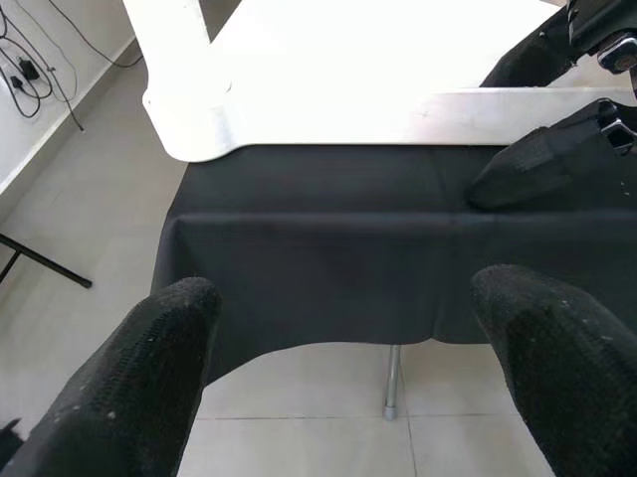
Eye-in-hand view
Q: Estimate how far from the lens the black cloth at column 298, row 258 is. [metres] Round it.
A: 0.24
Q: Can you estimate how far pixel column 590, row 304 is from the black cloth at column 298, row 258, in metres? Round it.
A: 0.18
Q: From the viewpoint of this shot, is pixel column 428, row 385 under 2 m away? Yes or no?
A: Yes.
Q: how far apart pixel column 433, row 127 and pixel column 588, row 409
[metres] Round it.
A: 0.20
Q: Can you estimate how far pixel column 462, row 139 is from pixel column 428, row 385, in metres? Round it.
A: 0.74
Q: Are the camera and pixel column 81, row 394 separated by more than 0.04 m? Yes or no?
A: Yes.
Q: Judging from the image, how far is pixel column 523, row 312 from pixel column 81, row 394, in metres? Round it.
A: 0.08
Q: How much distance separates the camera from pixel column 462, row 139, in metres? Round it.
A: 0.24
